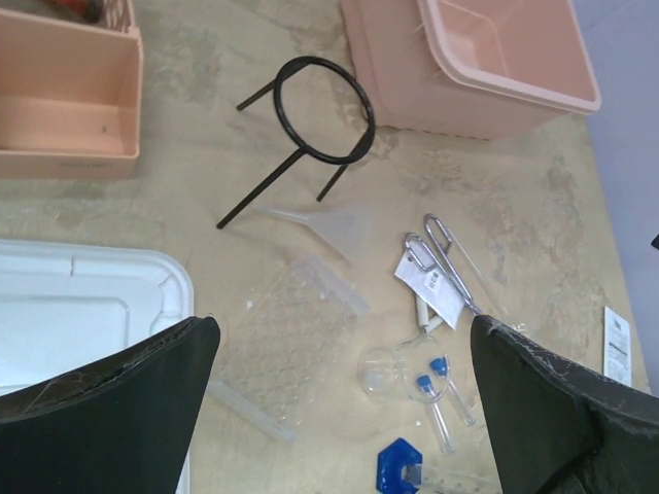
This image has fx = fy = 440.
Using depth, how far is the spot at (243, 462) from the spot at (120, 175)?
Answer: Around 9.3 in
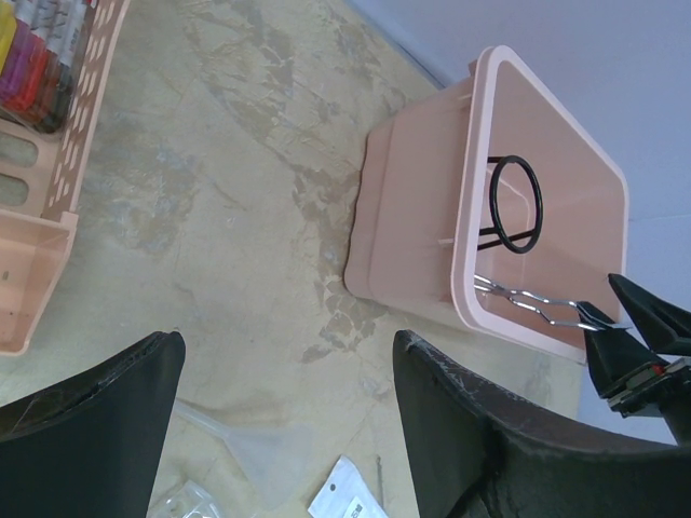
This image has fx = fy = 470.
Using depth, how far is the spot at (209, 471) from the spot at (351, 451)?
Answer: Around 5.7 in
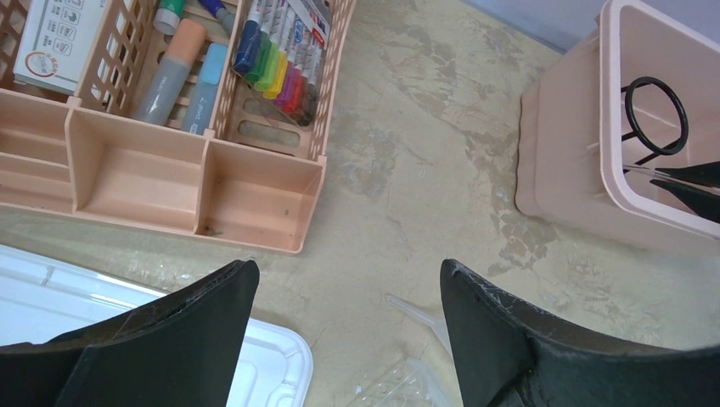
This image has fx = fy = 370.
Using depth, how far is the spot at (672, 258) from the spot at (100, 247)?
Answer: Around 26.7 in
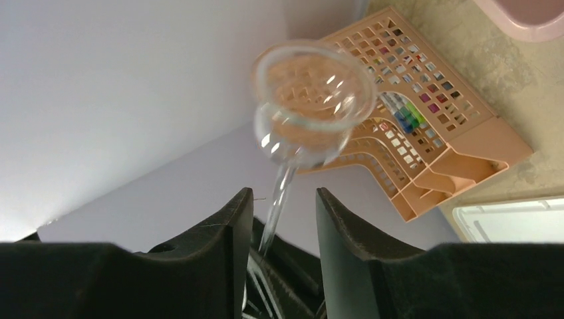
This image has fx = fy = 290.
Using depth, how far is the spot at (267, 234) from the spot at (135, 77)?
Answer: Around 15.8 in
